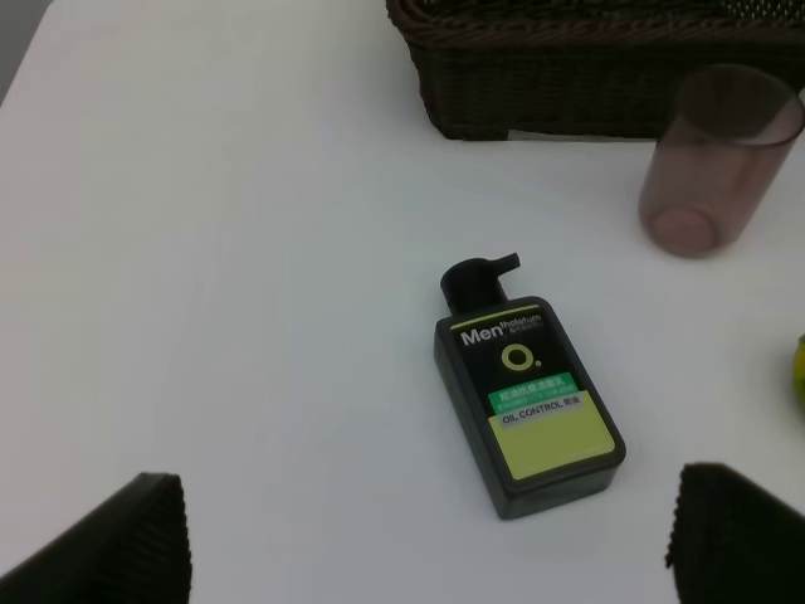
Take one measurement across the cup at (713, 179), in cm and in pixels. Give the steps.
Real span ≈ 11.7 cm
Endpoints: (683, 257), (757, 70)
Apparent span = √((757 − 683)² + (257 − 70)²) = 201 px
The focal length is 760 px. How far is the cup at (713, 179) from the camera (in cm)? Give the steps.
Distance from the camera = focal length × real span / apparent span = 760 × 11.7 / 201 = 44.2 cm
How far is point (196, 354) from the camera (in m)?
0.437
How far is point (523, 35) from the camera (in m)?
0.450
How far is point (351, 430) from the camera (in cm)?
40.9
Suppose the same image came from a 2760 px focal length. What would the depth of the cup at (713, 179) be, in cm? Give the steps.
Distance from the camera = focal length × real span / apparent span = 2760 × 11.7 / 201 = 160.7 cm
